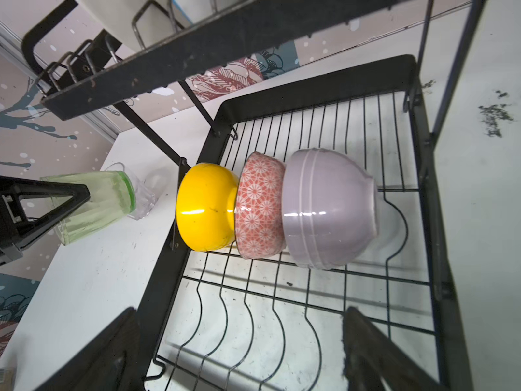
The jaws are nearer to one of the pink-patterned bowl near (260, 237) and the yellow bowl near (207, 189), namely the pink-patterned bowl.
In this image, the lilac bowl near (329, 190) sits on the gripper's right.
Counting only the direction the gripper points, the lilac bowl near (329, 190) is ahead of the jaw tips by nine centimetres.
